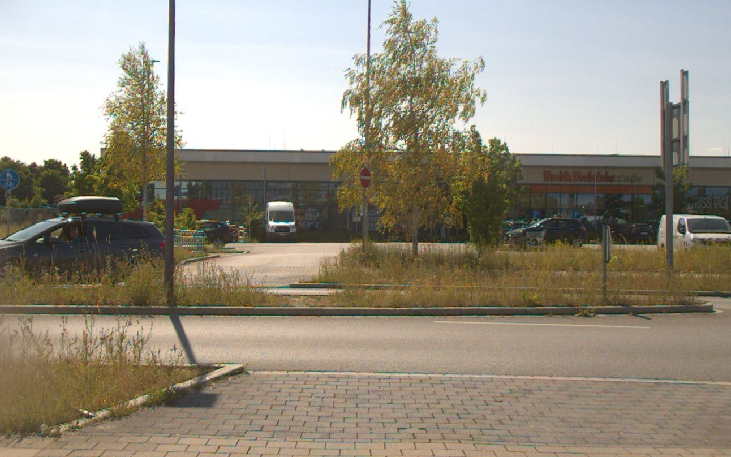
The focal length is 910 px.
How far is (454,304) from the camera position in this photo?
14533 mm

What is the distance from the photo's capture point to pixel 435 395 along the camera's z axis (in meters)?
8.09

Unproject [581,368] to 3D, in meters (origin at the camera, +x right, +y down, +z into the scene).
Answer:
(2.25, 1.39, 9.82)

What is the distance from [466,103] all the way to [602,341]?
1800 centimetres

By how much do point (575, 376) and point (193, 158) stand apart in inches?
2417

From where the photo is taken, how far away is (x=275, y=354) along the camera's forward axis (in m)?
10.3

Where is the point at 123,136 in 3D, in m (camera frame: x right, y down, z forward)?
(-7.97, -2.86, 29.50)

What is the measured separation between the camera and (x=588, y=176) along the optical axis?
3001 inches

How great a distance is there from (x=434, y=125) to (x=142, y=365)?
22.1m

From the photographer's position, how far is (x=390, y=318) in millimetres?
13656

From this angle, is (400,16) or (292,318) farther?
(400,16)

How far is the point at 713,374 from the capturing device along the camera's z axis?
9707 millimetres

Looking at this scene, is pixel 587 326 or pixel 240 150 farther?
pixel 240 150

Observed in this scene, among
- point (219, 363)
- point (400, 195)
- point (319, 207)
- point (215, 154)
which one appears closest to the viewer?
point (219, 363)

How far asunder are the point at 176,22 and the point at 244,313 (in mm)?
4892

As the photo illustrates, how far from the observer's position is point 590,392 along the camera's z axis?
843cm

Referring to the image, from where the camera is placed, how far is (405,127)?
27.3m

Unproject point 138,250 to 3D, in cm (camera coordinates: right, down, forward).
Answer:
(-386, 35, 1535)

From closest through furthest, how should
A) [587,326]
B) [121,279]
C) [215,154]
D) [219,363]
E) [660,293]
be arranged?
[219,363]
[587,326]
[121,279]
[660,293]
[215,154]

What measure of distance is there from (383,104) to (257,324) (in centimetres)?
1667

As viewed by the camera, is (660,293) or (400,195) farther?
(400,195)

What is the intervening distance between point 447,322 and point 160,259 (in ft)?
17.1

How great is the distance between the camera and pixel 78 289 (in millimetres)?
14972
